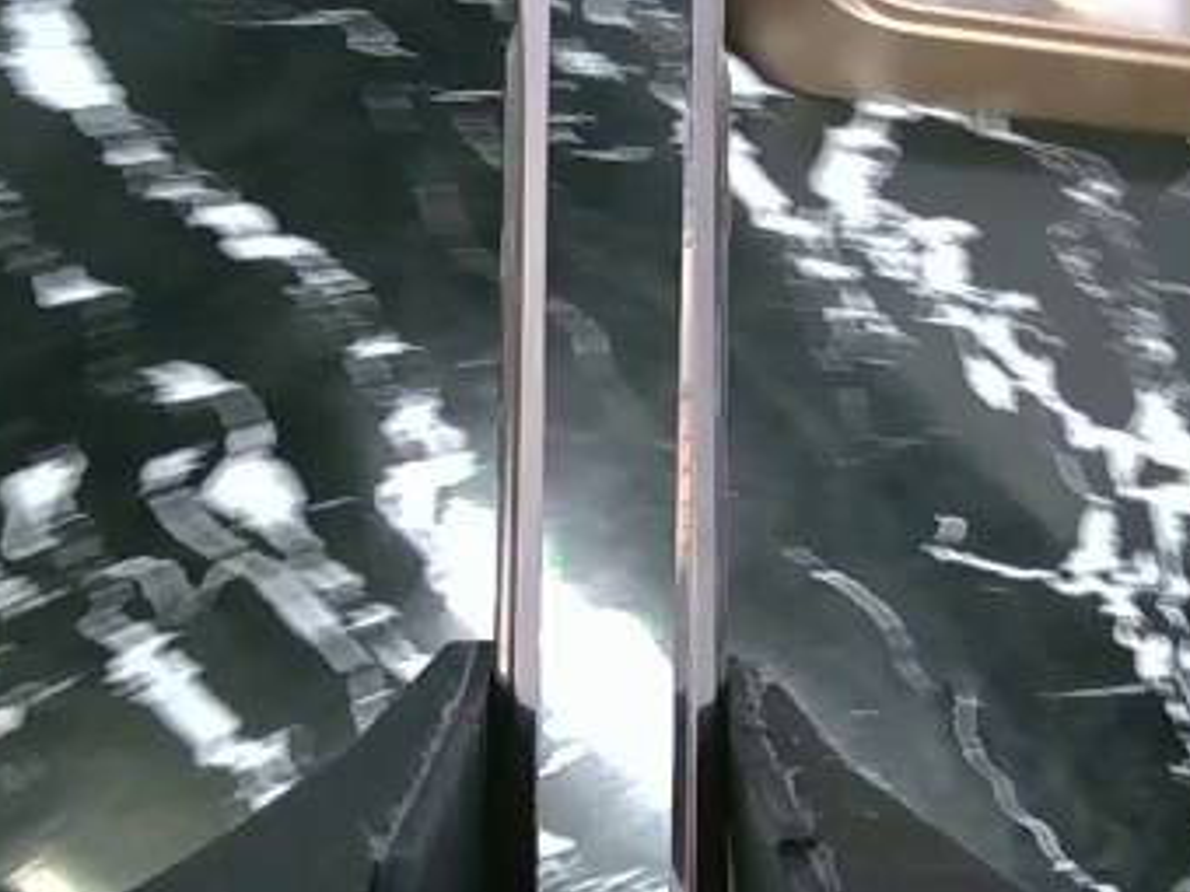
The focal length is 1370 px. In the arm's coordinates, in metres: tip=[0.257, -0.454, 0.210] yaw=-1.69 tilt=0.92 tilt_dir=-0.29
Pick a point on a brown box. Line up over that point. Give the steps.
Brown box: pixel (831, 36)
Going straight down, the gripper lands at: (451, 613)
Offset right in the image ≈ 0.083 m
Offset up in the image ≈ 0.139 m
Image right, in the arm's axes = (cos(yaw), sin(yaw)) = (cos(-1.69), sin(-1.69)) = (-0.119, -0.993)
Image up, in the arm's axes = (-sin(yaw), cos(yaw)) = (0.993, -0.119)
Move = offset right × image right + offset up × image up = 0.083 × (-0.119, -0.993) + 0.139 × (0.993, -0.119) = (0.128, -0.099) m
Goal = tip + move = (0.257, -0.454) + (0.128, -0.099) = (0.385, -0.553) m
Distance to move = √(0.128² + (-0.099)²) = 0.162 m
Lined up already (within 0.02 m)? 0.162 ≥ 0.02, so no
